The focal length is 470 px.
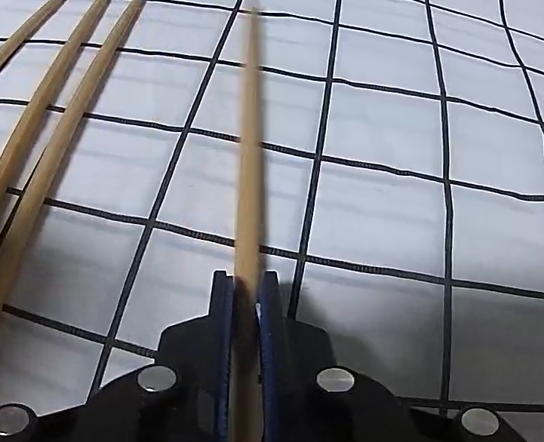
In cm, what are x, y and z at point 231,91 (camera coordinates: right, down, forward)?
(-1.5, -4.9, 17.0)

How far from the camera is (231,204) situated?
0.477 ft

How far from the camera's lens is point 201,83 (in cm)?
17.1

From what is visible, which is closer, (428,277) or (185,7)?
(428,277)

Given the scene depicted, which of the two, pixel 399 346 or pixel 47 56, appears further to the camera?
pixel 47 56

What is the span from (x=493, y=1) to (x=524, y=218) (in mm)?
144

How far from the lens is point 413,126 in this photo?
16.7 cm

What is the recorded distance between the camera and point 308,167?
0.15 meters

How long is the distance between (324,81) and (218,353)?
0.12m

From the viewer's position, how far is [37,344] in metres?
0.12

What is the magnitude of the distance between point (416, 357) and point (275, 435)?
0.217 feet

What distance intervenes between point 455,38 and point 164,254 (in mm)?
168

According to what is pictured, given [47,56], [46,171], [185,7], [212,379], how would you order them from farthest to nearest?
[185,7] → [47,56] → [46,171] → [212,379]

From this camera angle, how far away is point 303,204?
14.8 centimetres

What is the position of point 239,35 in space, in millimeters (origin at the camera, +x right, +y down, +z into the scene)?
(-13, -80, 188)

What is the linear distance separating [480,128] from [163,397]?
152 mm

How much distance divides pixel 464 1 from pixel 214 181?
177 mm

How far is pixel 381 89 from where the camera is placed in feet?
0.58

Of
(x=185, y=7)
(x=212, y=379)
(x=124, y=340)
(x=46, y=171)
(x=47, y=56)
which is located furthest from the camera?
(x=185, y=7)

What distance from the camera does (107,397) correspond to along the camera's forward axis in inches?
2.83

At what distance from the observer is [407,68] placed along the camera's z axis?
0.18 meters

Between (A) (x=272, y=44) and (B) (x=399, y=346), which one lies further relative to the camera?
(A) (x=272, y=44)

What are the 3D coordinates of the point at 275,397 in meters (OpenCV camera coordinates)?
(0.001, 0.032, 0.080)
